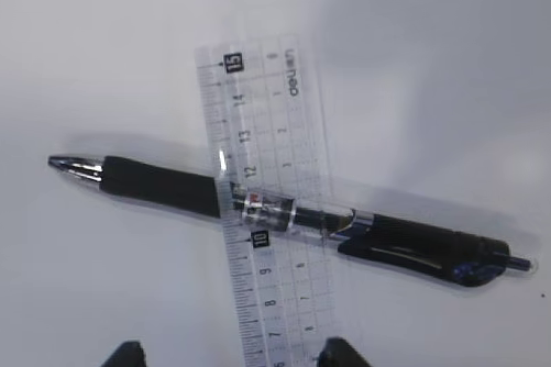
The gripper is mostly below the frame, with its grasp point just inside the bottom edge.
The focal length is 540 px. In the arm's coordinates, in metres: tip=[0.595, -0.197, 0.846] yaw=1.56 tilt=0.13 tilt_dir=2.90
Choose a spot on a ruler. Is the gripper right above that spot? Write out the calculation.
Ruler: at (259, 112)
Going straight down, the gripper lands at: (222, 274)
Offset right in the picture: about 0.010 m
Offset up in the picture: about 0.050 m
Picture right, in the arm's axes = (cos(yaw), sin(yaw)) = (cos(1.56), sin(1.56)) = (0.011, 1.000)
Picture up, in the arm's axes = (-sin(yaw), cos(yaw)) = (-1.000, 0.011)
Move = offset right * picture right + offset up * picture up = 0.010 * (0.011, 1.000) + 0.050 * (-1.000, 0.011) = (-0.050, 0.011) m
Target = tip + move = (0.595, -0.197) + (-0.050, 0.011) = (0.545, -0.186) m
Length of the move = sqrt((-0.050)^2 + 0.011^2) = 0.051 m
Lined up (within 0.02 m)? 0.051 >= 0.02, so no
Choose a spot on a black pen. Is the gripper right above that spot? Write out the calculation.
Black pen: at (456, 257)
Going straight down, the gripper lands at: (222, 274)
Offset right in the picture: about 0.070 m
Offset up in the picture: about 0.009 m
Picture right, in the arm's axes = (cos(yaw), sin(yaw)) = (cos(1.56), sin(1.56)) = (0.011, 1.000)
Picture up, in the arm's axes = (-sin(yaw), cos(yaw)) = (-1.000, 0.011)
Move = offset right * picture right + offset up * picture up = 0.070 * (0.011, 1.000) + 0.009 * (-1.000, 0.011) = (-0.008, 0.070) m
Target = tip + move = (0.595, -0.197) + (-0.008, 0.070) = (0.587, -0.127) m
Length of the move = sqrt((-0.008)^2 + 0.070^2) = 0.070 m
Lined up (within 0.02 m)? 0.070 >= 0.02, so no
